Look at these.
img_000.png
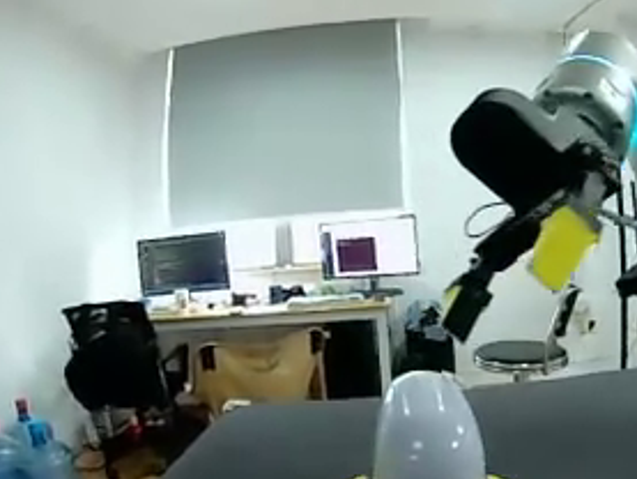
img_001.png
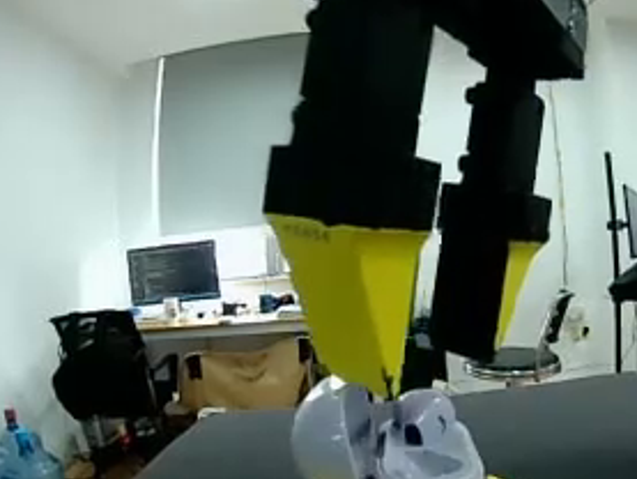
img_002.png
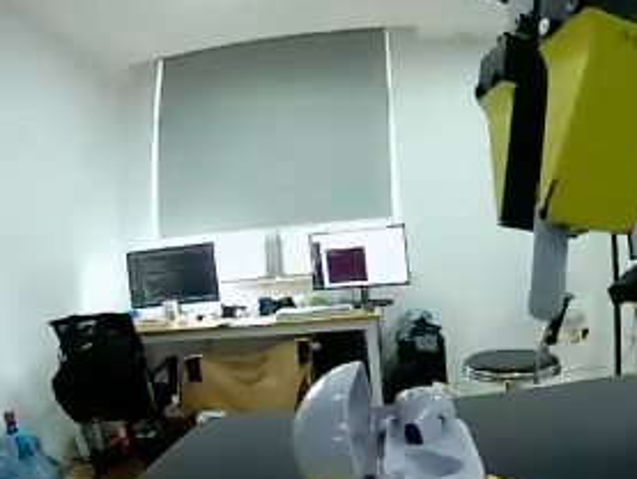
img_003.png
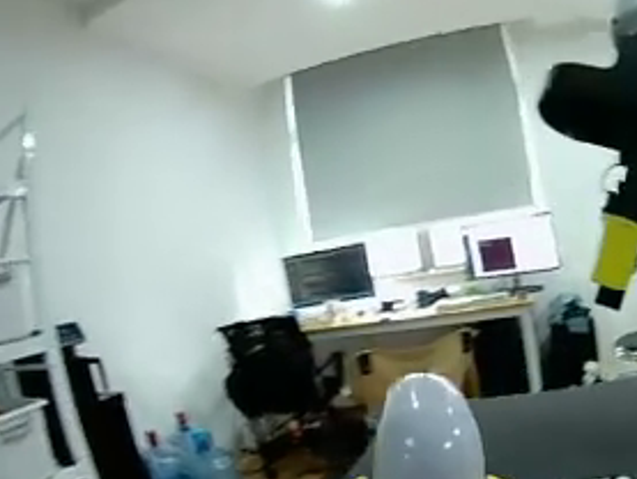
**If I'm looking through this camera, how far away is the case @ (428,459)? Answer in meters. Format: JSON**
{"result_m": 0.09}

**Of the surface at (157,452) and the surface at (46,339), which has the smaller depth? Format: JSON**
{"result": "surface at (46,339)"}

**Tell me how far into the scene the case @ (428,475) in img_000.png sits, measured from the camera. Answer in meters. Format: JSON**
{"result_m": 0.09}

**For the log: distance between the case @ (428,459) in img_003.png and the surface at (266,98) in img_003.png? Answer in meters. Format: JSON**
{"result_m": 3.69}

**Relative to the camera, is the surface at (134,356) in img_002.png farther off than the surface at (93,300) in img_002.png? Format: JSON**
{"result": false}

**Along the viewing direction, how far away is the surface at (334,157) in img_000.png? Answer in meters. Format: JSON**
{"result_m": 2.96}

